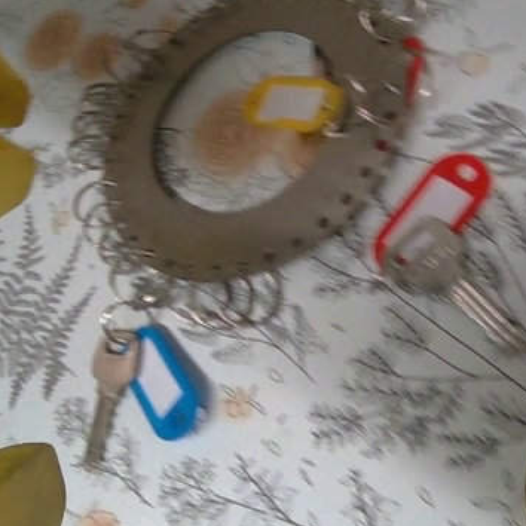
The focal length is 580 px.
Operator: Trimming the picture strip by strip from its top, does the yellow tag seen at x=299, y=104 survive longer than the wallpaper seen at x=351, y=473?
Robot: no
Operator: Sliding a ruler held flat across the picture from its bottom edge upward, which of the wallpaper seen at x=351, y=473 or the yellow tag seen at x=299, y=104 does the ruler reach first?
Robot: the wallpaper
